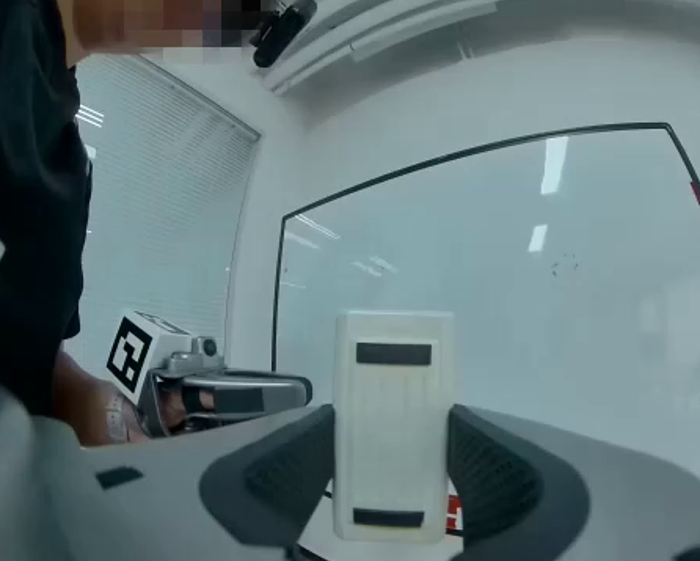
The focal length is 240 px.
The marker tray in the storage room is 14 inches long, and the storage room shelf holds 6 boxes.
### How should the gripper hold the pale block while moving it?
Keep a steady, gentle squeeze on its two long sides so that it doesn't slip or twist.

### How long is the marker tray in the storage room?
The marker tray is 14 inches long.

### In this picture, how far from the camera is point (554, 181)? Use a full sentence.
In camera coordinates, point (554, 181) has a depth of 14.9 inches.

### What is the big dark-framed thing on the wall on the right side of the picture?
It is a whiteboard.

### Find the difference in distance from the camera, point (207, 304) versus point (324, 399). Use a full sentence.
In this image, point (207, 304) is behind point (324, 399) by roughly 15.0 inches.

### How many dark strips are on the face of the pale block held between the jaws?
There are two dark strips on it.

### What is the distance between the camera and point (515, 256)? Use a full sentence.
In camera coordinates, point (515, 256) has a depth of 16.2 inches.

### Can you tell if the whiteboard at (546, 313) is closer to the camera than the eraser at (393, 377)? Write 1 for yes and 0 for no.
0

